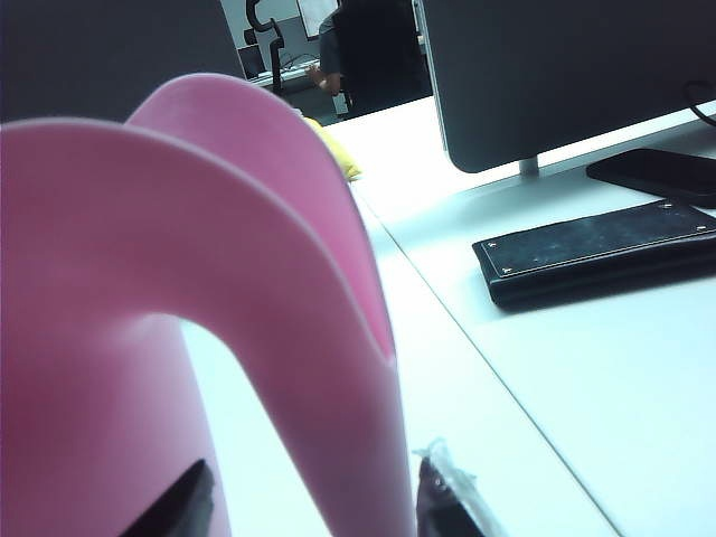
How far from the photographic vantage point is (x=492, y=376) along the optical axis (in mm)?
319

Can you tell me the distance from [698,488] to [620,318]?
135 millimetres

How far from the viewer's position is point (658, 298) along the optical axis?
1.146 ft

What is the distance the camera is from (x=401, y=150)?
88.1 centimetres

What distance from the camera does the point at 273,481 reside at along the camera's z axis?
286 millimetres

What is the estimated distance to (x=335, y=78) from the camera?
2.95 meters

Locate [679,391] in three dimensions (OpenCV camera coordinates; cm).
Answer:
(16.9, 6.6, 27.4)

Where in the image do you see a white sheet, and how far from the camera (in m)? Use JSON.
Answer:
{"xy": [316, 17], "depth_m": 3.108}

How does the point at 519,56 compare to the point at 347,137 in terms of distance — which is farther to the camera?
the point at 347,137

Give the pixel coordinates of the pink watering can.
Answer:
(169, 281)

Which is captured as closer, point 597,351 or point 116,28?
point 597,351

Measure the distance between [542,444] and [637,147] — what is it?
19.00 inches

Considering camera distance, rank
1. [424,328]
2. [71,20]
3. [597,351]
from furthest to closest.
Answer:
[71,20] → [424,328] → [597,351]

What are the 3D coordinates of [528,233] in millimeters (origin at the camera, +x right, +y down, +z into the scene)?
(134, -28, 418)

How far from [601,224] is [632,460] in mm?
210

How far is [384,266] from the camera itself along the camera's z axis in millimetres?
498

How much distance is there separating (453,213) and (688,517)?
0.40 m

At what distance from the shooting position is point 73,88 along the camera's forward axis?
0.49 meters

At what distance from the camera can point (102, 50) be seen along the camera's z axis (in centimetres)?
48.1
